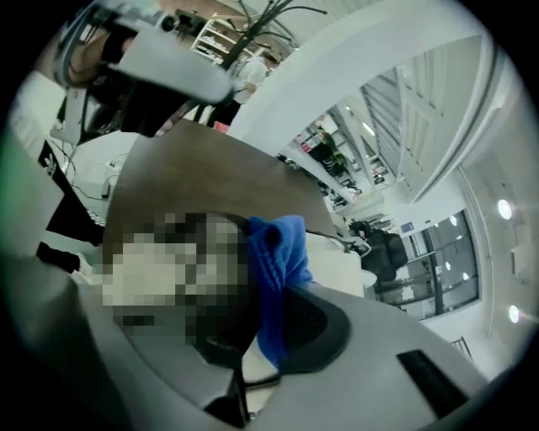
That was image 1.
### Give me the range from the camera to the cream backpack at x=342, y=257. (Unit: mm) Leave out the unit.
167

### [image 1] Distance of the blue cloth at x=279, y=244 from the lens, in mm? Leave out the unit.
92

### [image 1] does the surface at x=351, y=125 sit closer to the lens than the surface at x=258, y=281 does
no

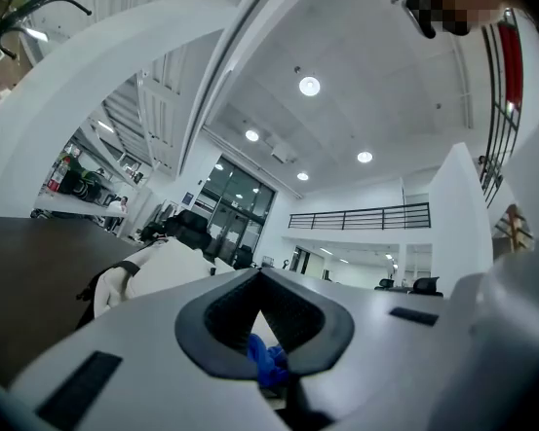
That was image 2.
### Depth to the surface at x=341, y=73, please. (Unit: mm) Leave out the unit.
2809

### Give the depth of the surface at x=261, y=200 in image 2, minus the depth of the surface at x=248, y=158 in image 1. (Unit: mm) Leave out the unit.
6869

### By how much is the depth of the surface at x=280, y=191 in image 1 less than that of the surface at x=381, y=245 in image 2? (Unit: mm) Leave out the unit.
3825

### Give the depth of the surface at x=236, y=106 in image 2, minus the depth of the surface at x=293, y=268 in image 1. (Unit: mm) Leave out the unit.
4723

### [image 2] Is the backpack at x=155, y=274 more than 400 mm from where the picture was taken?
no

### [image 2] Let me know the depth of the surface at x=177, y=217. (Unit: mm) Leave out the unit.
1367

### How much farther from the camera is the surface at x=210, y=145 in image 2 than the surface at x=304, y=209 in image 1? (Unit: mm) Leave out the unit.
5014

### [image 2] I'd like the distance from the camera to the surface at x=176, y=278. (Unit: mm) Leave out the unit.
193

